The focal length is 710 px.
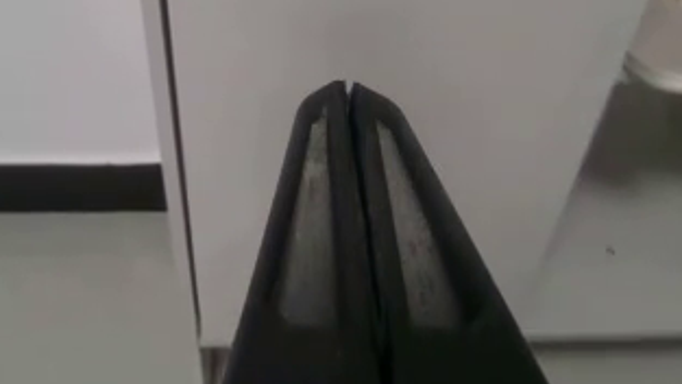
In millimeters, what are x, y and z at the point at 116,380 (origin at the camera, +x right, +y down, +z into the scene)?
(-196, 163, 624)

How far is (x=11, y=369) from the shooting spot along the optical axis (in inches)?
24.42

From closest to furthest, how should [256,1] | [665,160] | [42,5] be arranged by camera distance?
[256,1], [42,5], [665,160]

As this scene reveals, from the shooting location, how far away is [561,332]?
0.550 m

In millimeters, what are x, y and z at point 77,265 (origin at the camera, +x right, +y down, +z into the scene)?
(-260, 72, 694)

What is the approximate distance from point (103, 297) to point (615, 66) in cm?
50.5

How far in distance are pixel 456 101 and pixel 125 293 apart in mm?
435

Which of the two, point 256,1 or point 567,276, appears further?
point 567,276

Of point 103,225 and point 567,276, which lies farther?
point 103,225

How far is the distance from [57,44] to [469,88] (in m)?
0.394

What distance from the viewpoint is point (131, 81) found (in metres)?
0.629

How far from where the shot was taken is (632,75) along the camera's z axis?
0.440 meters

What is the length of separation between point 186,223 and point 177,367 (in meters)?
0.273

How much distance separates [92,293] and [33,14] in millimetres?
266

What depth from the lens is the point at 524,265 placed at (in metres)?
0.476

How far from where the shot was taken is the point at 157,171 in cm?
70.1

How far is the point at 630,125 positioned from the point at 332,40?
0.466 meters

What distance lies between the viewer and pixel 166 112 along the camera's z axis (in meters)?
0.341

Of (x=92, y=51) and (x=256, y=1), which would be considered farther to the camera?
(x=92, y=51)

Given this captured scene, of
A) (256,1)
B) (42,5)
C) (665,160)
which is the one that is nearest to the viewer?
(256,1)

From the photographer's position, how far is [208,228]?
0.410 m

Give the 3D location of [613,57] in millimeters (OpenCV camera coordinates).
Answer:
(132, -66, 356)

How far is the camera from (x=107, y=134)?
2.197 ft
